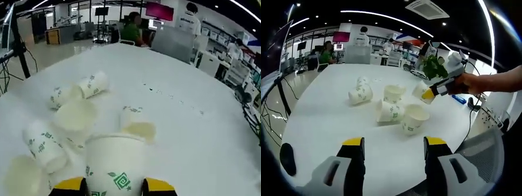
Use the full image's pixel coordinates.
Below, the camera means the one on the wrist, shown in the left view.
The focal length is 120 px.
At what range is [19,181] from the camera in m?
0.122

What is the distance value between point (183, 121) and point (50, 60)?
3.059 m

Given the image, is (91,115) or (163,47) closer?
(91,115)

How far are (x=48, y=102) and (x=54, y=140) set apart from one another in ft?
0.476

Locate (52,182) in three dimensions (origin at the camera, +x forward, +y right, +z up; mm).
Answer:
(149, -137, -148)

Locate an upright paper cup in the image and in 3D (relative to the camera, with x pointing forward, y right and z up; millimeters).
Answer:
(114, 186), at (76, -10, -67)

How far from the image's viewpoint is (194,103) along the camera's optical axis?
1.400 feet

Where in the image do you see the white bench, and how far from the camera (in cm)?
(177,103), 40.3 cm

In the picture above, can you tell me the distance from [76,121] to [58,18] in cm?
551.7

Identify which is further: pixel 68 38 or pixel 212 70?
pixel 68 38

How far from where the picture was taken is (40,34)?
3898 millimetres

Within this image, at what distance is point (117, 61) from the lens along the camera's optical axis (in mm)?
632

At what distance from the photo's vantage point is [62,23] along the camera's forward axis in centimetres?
345.0

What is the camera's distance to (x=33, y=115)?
262 millimetres

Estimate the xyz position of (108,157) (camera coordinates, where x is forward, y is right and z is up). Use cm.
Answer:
(8.7, -1.6, -4.6)

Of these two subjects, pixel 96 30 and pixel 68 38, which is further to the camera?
pixel 96 30

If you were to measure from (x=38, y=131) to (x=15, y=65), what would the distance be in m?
3.938

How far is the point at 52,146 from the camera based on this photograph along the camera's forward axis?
15.9cm

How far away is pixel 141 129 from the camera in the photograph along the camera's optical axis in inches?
8.80
